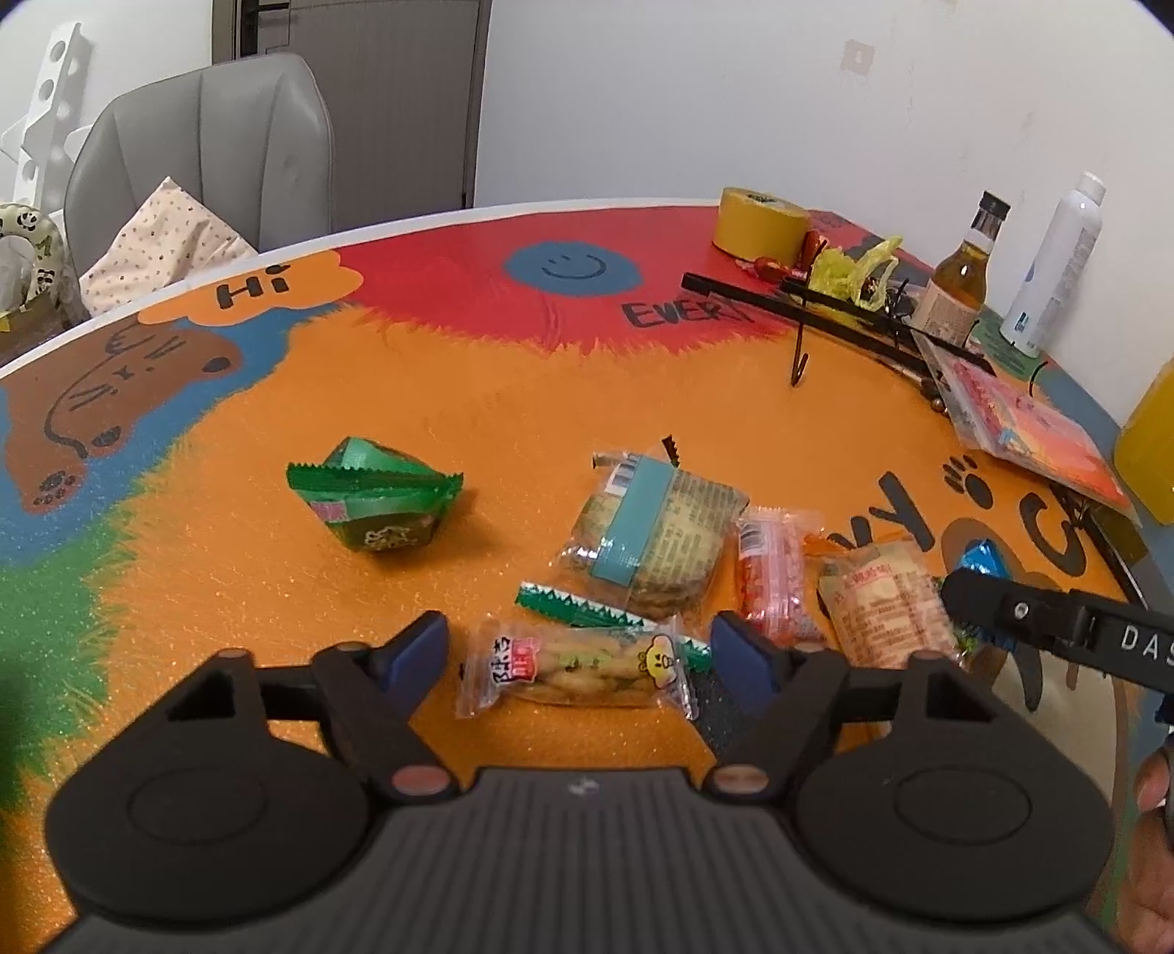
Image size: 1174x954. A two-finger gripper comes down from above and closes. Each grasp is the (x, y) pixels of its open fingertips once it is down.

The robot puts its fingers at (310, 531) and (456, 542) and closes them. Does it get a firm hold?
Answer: No

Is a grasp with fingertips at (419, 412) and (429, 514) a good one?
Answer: No

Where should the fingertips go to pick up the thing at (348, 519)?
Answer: [[278, 519], [496, 544]]

